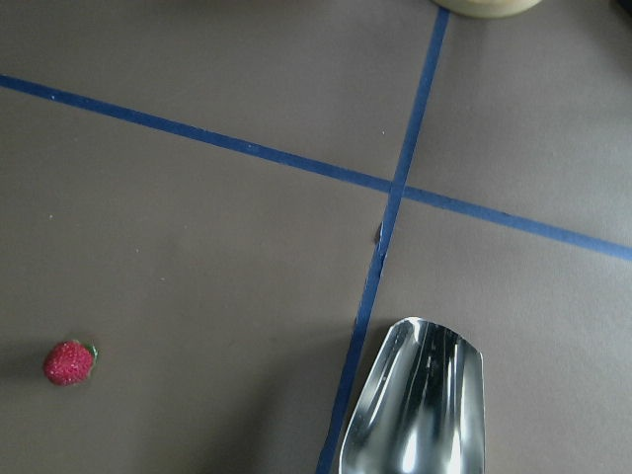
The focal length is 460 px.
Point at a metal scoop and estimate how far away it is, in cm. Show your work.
Position in the image: (418, 419)
Opposite edges: (360, 395), (482, 395)
Apparent size = 482 - 360 = 122 px
Real size ≈ 8.7 cm
Distance from the camera = focal length · real size / apparent size = 460 · 8.7 / 122 = 32.8 cm
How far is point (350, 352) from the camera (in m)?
0.347
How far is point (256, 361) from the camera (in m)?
0.345
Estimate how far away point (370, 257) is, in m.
0.355
